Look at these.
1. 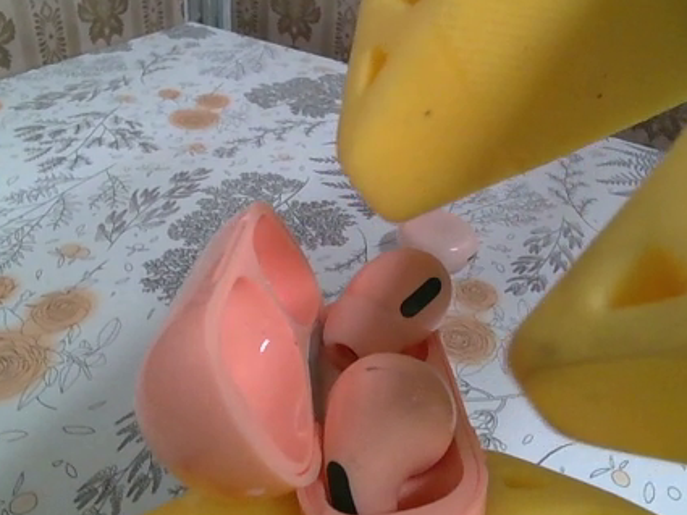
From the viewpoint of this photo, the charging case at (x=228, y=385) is 2.2 in away.
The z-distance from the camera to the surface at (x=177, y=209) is 16.1 in.
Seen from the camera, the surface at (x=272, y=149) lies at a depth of 19.2 in.
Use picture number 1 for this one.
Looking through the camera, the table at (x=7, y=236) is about 14.5 in away.
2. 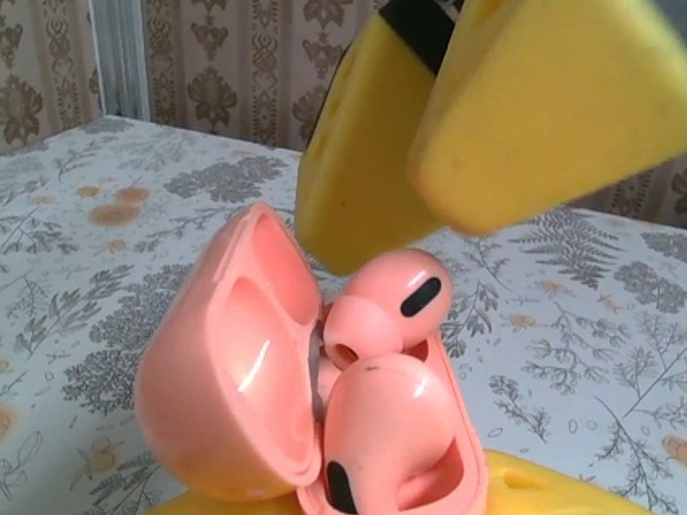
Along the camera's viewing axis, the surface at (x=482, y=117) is 3.2 in out.
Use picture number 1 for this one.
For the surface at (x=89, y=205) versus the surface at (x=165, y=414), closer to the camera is the surface at (x=165, y=414).
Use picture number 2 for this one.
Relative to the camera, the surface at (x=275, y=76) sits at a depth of 28.8 in.
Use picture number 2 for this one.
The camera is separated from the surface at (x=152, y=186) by 23.1 in.
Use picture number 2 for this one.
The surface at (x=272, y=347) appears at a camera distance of 3.0 in.
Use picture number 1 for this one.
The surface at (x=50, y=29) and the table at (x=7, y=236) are 13.3 in apart.
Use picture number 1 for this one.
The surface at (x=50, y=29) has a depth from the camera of 24.4 in.
